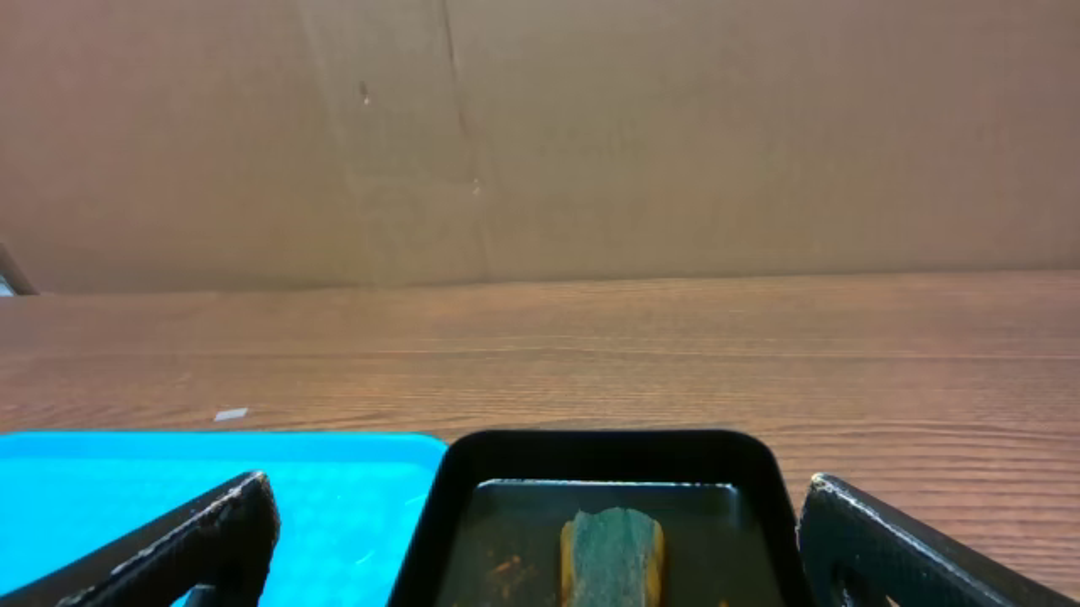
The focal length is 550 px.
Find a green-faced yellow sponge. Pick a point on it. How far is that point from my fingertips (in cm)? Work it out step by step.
Where the fingertips would meet: pixel (534, 502), depth ≈ 9.5 cm
Green-faced yellow sponge: pixel (613, 540), depth ≈ 27.8 cm
Ahead = object depth − fingertip depth = 27.8 − 9.5 = 18.3 cm
Right of the fingertips ≈ 4.0 cm
Down from the fingertips ≈ 8.7 cm
Straight-line distance = √(ahead² + right² + down²) = √(18.3² + 4.0² + 8.7²) = 20.7 cm
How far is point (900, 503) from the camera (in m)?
0.310
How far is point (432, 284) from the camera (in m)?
0.678
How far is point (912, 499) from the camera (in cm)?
31.1
